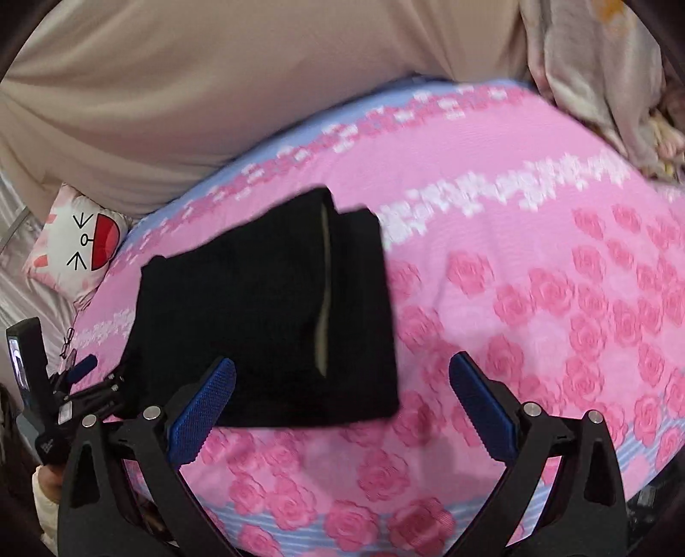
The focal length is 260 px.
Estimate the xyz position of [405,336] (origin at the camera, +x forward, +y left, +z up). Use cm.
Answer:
(16.4, -4.1, -3.7)

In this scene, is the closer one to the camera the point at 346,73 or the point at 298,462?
the point at 298,462

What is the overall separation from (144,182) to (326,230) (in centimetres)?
67.1

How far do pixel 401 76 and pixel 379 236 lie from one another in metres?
0.44

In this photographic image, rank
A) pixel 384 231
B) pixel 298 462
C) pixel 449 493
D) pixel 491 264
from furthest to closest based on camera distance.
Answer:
pixel 384 231 > pixel 491 264 > pixel 298 462 > pixel 449 493

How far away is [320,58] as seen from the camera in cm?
34.3

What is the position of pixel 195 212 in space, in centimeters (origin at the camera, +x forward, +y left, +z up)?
(48.5, 30.9, 14.0)

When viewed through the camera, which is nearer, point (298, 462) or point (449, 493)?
point (449, 493)

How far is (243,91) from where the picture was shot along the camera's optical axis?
1.208ft

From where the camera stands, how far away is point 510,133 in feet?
0.84

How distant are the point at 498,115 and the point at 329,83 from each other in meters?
0.31

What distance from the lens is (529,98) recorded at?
0.29 metres

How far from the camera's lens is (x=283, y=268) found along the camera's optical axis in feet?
0.60

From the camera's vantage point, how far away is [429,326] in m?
0.16

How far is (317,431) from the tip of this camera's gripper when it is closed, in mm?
63

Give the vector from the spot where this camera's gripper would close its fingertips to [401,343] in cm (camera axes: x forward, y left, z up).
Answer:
(3.3, -3.7, -0.5)

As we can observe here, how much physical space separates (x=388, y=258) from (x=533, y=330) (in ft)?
0.40

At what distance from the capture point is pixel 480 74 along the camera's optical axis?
1.139ft

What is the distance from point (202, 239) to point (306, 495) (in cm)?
38.6

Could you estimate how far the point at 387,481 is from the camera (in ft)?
0.36

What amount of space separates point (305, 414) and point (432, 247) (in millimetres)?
152

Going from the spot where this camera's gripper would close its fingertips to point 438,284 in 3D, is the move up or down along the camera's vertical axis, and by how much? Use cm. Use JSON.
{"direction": "up", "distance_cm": 3.2}

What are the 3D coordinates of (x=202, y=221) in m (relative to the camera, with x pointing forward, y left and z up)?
(0.431, 0.255, 0.105)

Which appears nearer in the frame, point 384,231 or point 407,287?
point 407,287

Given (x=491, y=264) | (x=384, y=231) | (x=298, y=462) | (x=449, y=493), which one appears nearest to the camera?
(x=449, y=493)

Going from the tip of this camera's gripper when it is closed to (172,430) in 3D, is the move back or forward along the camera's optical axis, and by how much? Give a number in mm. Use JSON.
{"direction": "back", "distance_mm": 73}

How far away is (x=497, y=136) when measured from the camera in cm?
26.2
